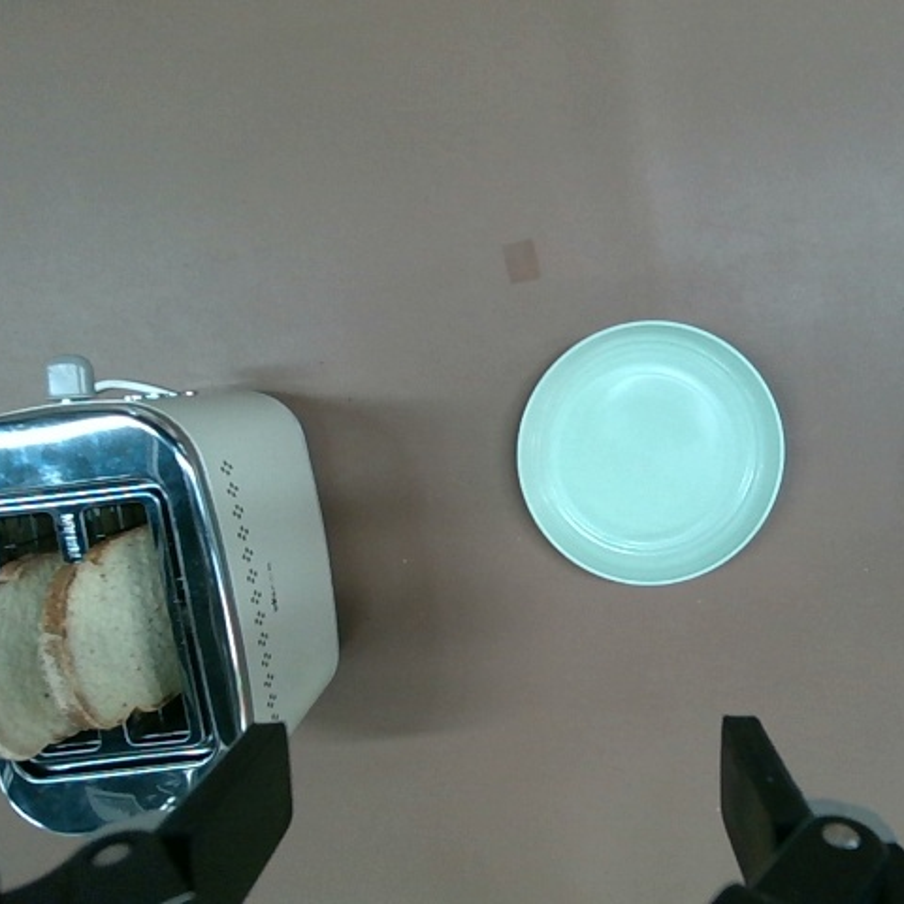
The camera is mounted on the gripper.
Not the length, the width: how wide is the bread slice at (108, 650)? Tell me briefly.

The width of the bread slice at (108, 650) is 6.7 cm.

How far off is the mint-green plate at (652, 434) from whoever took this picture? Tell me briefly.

From the viewpoint of this photo, the mint-green plate at (652, 434) is 55.8 cm away.

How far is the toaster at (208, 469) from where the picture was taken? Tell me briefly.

The distance between the lens and the toaster at (208, 469) is 40.4 cm.

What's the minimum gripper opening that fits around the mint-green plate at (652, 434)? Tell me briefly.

The mint-green plate at (652, 434) has a width of 20.0 cm.

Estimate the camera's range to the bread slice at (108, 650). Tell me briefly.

Measured from the camera, the bread slice at (108, 650) is 38.4 cm away.

